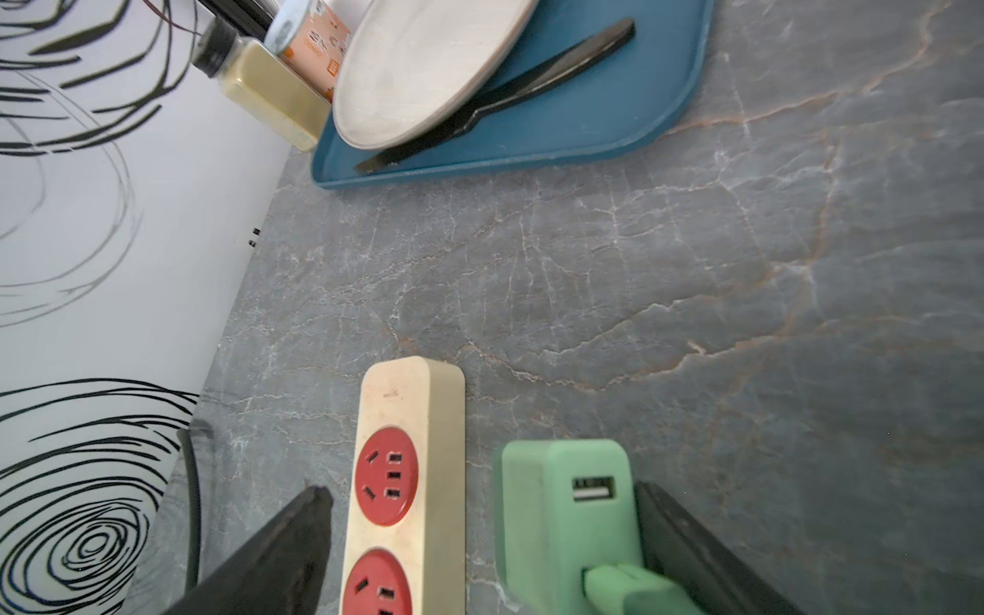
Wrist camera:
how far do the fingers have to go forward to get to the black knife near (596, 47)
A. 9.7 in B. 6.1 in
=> B.
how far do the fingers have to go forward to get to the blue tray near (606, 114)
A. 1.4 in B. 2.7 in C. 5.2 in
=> C.
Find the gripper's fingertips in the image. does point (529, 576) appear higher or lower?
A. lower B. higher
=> A.
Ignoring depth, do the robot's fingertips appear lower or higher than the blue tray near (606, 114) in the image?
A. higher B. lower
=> B.
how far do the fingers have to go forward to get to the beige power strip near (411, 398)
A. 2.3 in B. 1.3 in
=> A.
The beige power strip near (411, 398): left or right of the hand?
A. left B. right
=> A.
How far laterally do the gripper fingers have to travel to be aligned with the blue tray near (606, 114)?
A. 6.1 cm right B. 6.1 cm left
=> A.
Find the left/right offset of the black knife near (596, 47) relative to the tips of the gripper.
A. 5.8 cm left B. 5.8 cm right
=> B.
